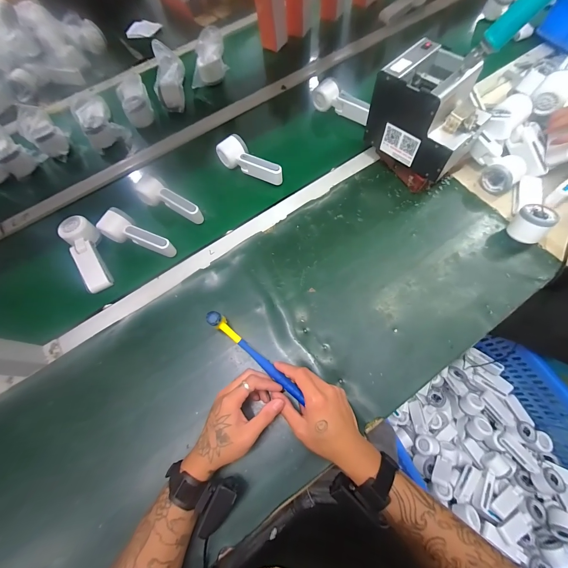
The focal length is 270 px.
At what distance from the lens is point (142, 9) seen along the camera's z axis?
87.3cm

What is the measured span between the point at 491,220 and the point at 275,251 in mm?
429

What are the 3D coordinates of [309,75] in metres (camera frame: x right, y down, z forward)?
(0.069, -0.576, 0.754)

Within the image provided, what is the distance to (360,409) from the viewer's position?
0.432 metres

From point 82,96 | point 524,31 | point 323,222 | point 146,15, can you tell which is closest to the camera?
point 323,222

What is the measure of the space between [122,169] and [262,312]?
480 millimetres

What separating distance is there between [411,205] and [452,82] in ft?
0.675

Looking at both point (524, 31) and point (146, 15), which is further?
point (146, 15)

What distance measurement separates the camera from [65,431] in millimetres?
447

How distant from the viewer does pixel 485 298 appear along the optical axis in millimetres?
485

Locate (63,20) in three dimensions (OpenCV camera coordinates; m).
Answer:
(-0.582, -0.697, 0.723)

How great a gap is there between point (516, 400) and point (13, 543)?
1212 millimetres

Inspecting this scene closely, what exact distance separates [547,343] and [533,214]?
367mm

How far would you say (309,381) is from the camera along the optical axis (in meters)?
0.391

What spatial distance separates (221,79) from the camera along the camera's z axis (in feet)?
2.456

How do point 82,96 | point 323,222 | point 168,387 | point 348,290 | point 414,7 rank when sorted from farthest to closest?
point 414,7 → point 82,96 → point 323,222 → point 348,290 → point 168,387

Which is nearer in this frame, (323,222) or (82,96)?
(323,222)

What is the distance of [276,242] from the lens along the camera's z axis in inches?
21.52

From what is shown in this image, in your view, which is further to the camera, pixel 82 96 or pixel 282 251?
pixel 82 96

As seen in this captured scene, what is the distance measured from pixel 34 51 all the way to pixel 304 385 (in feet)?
3.264

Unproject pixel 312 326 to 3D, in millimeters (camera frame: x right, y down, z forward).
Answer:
(51, 75, 485)

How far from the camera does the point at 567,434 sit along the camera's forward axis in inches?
29.85

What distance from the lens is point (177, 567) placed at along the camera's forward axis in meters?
0.343
